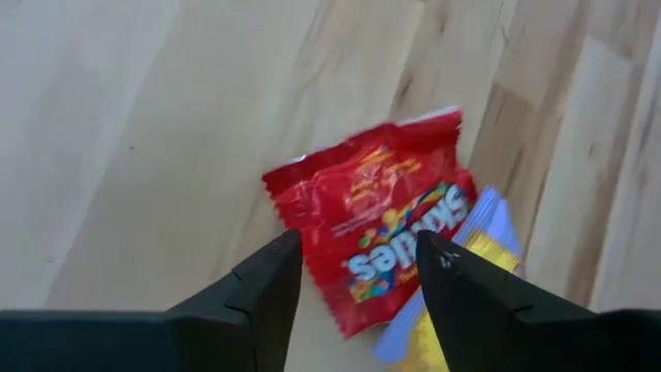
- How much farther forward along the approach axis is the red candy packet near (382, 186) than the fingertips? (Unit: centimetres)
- ~2.5 centimetres
